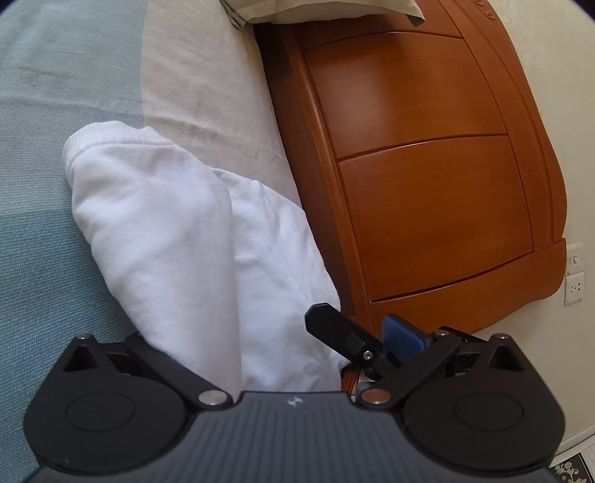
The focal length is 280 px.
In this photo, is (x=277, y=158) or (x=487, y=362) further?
(x=277, y=158)

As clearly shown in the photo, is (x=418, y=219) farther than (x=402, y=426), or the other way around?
(x=418, y=219)

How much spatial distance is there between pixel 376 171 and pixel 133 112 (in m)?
0.408

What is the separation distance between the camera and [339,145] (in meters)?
0.481

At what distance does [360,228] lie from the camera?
1.587 feet

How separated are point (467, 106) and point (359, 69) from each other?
24.0 centimetres

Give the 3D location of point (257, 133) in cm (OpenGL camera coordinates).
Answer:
(-5.3, 17.0, -37.5)

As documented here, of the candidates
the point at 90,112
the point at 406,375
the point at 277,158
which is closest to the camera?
the point at 406,375

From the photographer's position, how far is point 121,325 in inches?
5.26

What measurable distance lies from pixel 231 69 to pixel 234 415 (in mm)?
417

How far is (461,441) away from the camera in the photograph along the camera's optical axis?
38 millimetres

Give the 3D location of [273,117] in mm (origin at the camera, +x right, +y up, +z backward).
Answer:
(-38, 241, -460)

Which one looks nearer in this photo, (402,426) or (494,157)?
(402,426)

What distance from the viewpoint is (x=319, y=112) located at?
47.3cm

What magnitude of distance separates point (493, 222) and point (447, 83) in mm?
302

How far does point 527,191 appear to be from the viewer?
43.5 cm

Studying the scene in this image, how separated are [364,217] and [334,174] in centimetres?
9.3

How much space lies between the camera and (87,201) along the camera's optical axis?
8.5 centimetres

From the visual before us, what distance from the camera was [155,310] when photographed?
0.088 metres

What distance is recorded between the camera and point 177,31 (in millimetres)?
221

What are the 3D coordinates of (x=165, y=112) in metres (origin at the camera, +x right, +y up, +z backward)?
(-0.112, 0.121, -0.200)

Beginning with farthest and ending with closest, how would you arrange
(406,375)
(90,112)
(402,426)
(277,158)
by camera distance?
(277,158) → (90,112) → (406,375) → (402,426)

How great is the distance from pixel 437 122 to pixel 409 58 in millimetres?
157
